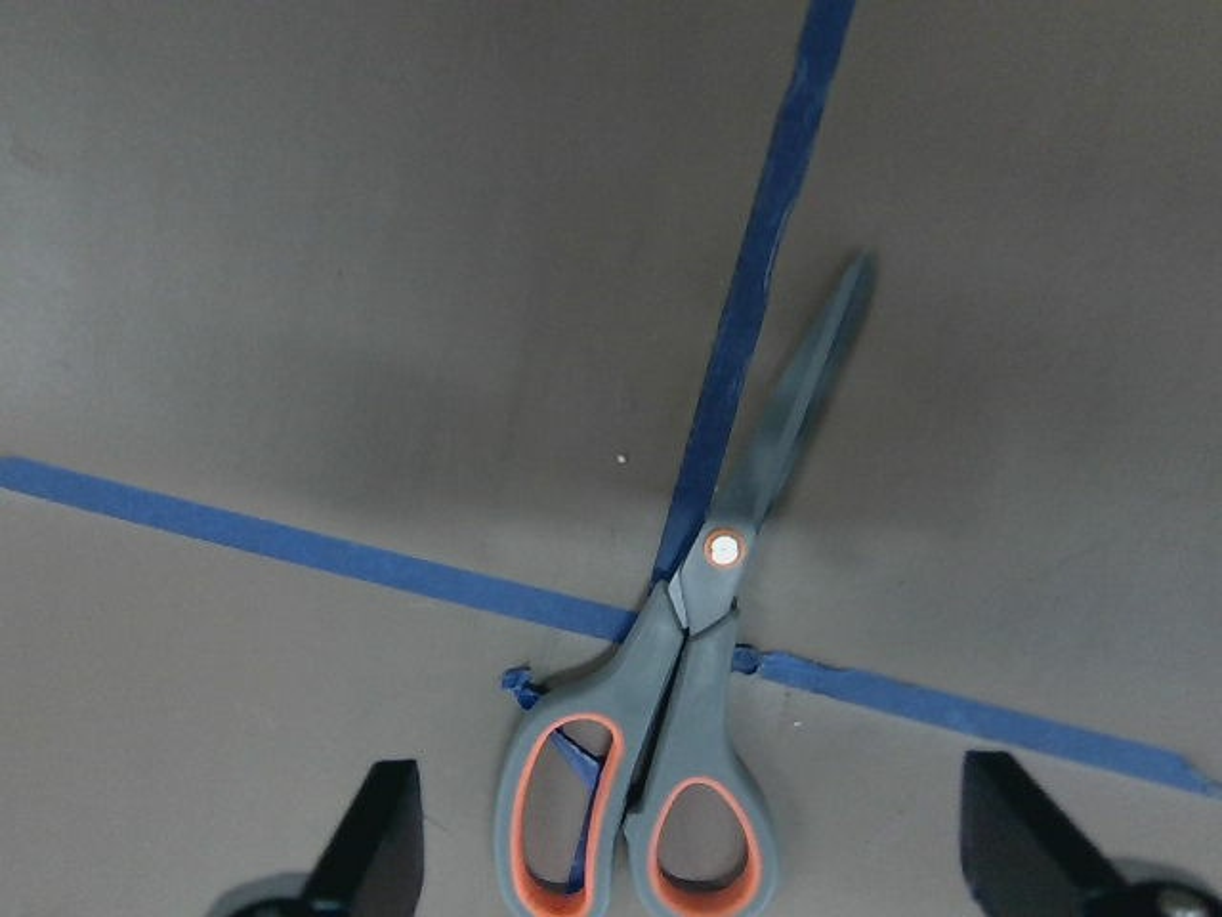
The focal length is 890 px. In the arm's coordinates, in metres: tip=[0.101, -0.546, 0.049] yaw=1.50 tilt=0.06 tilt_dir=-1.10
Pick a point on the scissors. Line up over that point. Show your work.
Scissors: pixel (655, 698)
Spot straight below the gripper: (680, 676)
Error right in the image ≈ -0.007 m
Error up in the image ≈ -0.005 m
Image right, in the arm's axes = (cos(yaw), sin(yaw)) = (cos(1.50), sin(1.50)) = (0.071, 0.997)
Image up, in the arm's axes = (-sin(yaw), cos(yaw)) = (-0.997, 0.071)
Move = error right × image right + error up × image up = -0.007 × (0.071, 0.997) + (-0.005) × (-0.997, 0.071) = (0.004, -0.007) m
Target = tip + move = (0.101, -0.546) + (0.004, -0.007) = (0.105, -0.553) m
Distance to move = √(0.004² + (-0.007)²) = 0.008 m
Lined up before the move (within 0.02 m)? 0.008 < 0.02, so yes
